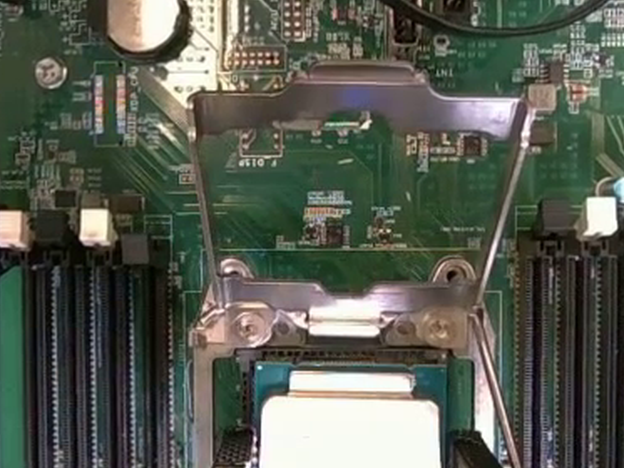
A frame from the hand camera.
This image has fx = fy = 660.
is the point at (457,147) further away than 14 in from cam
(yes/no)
no
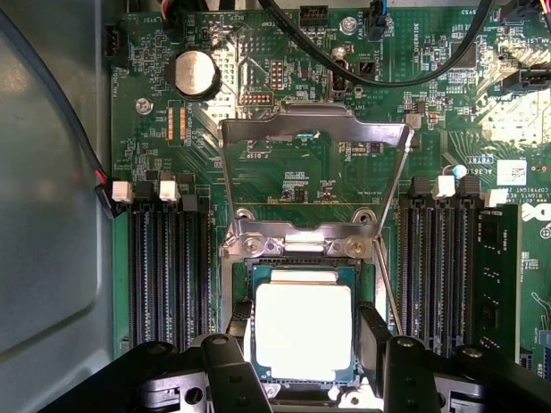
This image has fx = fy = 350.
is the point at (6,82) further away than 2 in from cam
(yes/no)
yes
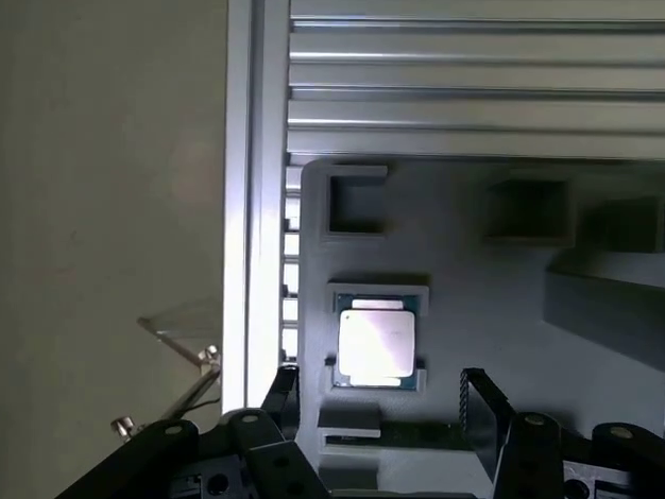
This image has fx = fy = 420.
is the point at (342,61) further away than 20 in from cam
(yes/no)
no
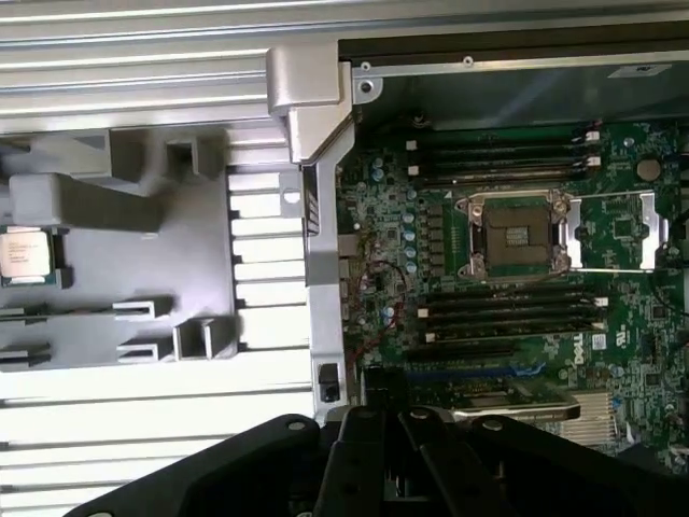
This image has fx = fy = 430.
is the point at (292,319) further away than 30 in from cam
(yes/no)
no
